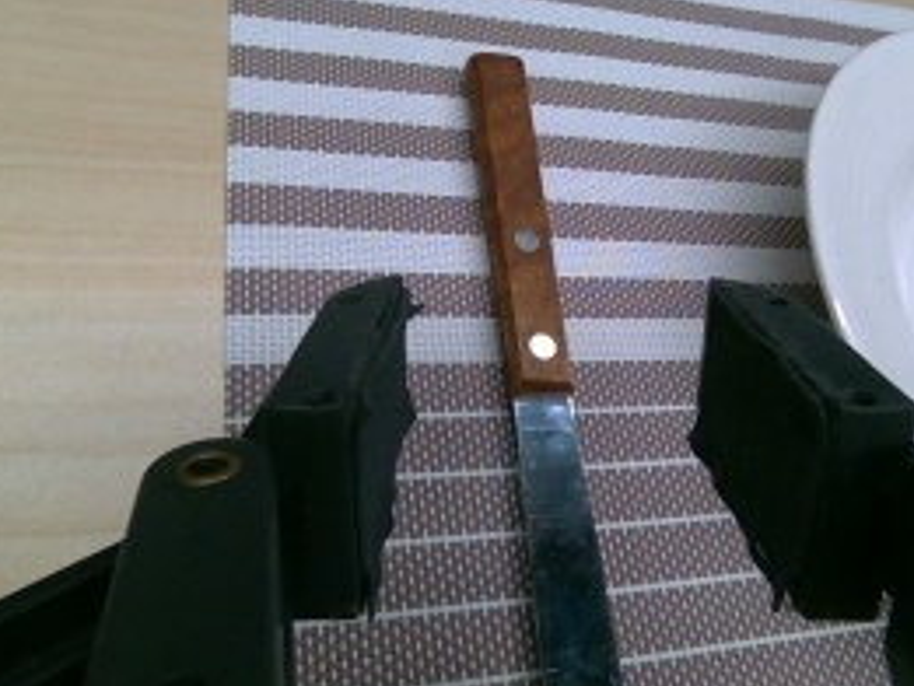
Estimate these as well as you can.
Does the wooden handle stretch wider than 3.5 centimeters?
no
